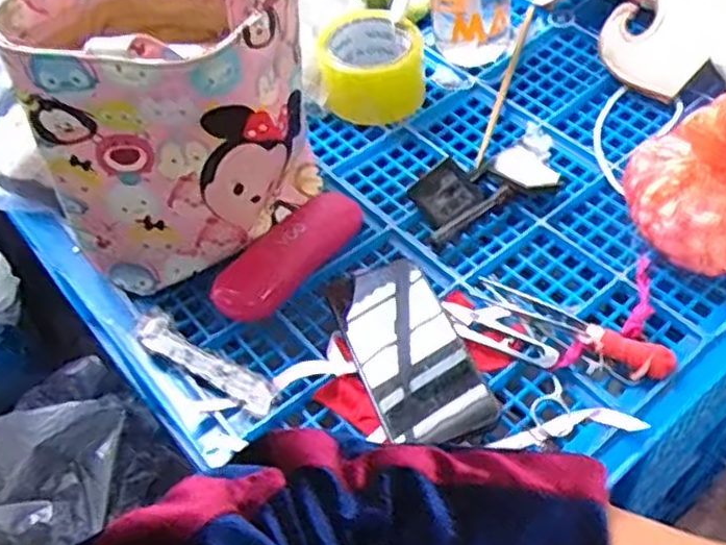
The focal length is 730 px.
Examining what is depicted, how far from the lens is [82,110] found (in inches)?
19.74

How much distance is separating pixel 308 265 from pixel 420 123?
20.7 cm

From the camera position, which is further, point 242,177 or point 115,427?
point 115,427

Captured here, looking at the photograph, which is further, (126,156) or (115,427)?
(115,427)

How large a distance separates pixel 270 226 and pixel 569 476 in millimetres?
365

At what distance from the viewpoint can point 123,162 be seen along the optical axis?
1.799 feet

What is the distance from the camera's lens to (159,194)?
55.4 cm

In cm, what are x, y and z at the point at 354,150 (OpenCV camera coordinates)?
(-0.6, -11.4, 70.6)

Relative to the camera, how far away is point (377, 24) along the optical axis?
74.9cm

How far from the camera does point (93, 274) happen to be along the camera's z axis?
2.061 ft

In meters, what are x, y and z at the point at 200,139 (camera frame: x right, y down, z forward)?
(-0.110, -0.091, 0.530)

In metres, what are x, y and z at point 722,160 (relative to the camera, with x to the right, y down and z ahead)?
(0.260, -0.081, 0.512)

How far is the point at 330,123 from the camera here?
732mm

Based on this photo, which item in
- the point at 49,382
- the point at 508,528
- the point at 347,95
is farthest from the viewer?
the point at 49,382

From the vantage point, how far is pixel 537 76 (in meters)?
0.74

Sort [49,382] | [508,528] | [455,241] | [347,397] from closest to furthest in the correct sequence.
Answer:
[508,528] < [347,397] < [455,241] < [49,382]

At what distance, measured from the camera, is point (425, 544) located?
0.30 meters

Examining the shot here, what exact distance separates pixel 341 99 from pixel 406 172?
0.314ft

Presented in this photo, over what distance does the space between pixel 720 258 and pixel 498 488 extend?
0.31m

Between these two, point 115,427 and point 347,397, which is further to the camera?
point 115,427

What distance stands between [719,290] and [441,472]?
13.51 inches

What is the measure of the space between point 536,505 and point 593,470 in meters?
0.04

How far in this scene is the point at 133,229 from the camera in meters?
0.57
